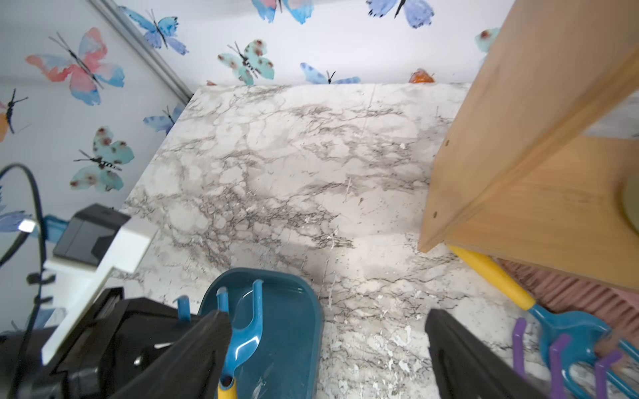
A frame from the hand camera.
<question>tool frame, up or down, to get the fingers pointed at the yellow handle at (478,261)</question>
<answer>Down.</answer>
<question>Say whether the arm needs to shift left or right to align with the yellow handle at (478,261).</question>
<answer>Right.</answer>
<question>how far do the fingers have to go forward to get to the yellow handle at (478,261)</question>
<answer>14.4cm.</answer>
